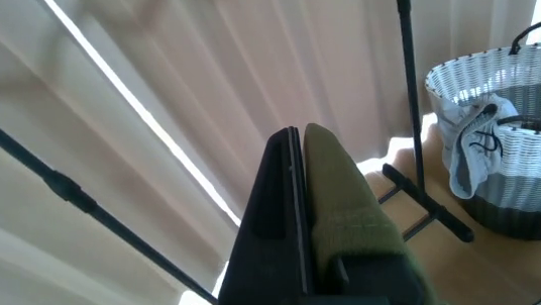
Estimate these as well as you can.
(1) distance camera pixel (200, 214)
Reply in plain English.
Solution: The distance from the camera to pixel (200, 214) is 99.4 centimeters.
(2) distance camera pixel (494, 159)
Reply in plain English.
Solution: The distance from the camera to pixel (494, 159) is 72.6 centimeters.
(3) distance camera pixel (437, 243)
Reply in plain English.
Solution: The distance from the camera to pixel (437, 243) is 104.5 centimeters.
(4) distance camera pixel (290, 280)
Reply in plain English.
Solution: The distance from the camera to pixel (290, 280) is 7.1 centimeters.
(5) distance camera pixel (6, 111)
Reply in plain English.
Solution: The distance from the camera to pixel (6, 111) is 60.2 centimeters.
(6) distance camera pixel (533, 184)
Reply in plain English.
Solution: The distance from the camera to pixel (533, 184) is 78.6 centimeters.
